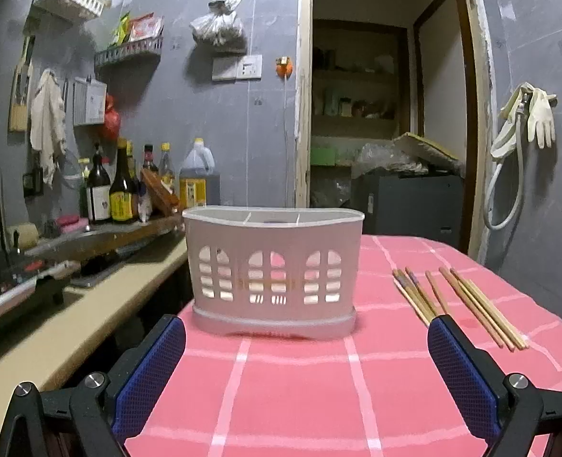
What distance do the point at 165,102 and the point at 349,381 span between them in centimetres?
103.0

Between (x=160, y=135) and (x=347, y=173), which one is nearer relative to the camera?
(x=160, y=135)

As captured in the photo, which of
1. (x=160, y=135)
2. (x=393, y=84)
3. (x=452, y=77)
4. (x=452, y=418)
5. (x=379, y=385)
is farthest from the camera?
(x=393, y=84)

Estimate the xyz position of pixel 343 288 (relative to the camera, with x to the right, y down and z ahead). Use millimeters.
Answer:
(63, 62, 290)

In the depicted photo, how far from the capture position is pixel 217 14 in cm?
78.0

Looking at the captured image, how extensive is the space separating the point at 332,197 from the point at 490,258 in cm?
135.5

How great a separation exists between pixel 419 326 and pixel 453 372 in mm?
251

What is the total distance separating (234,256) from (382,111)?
2207 millimetres

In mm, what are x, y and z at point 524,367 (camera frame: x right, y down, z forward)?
(237, 138, 189)

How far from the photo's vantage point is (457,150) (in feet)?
4.51

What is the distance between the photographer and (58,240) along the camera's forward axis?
64.0cm

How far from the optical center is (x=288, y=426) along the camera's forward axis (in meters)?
0.17

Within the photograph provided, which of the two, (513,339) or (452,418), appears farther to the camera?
(513,339)

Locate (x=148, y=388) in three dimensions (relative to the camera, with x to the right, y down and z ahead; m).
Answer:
(-0.044, 0.051, 0.078)

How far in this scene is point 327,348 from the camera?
0.902 feet

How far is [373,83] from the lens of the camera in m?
2.04

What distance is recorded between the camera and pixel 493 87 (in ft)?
2.67

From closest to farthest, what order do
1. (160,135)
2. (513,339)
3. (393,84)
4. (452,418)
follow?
(452,418), (513,339), (160,135), (393,84)

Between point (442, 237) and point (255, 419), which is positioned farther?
point (442, 237)

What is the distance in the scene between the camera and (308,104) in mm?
926

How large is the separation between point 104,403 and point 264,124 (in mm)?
954

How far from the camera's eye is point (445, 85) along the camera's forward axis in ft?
4.70

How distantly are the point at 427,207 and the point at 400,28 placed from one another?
1.62 metres
